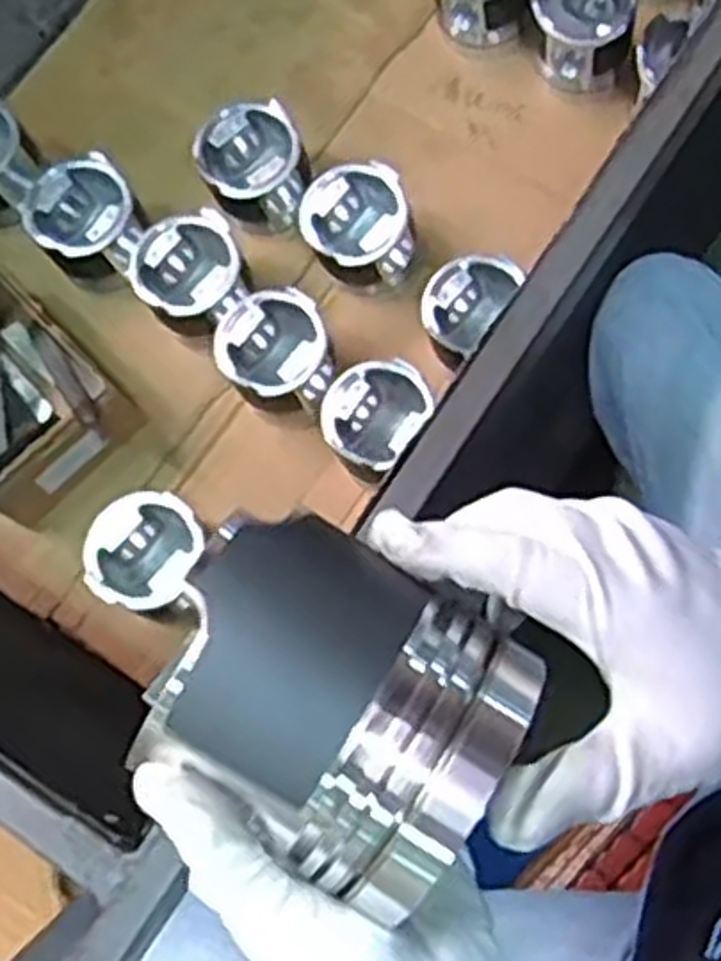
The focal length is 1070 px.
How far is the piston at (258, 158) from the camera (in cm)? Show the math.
Opposite edges: (267, 99), (268, 234)
Actual size ≈ 12.9 cm
Apparent size = sqrt((268 - 267)^2 + (234 - 99)^2) = 135 px
Depth = focal length * actual size / apparent size = 1070 * 12.9 / 135 = 102.2 cm
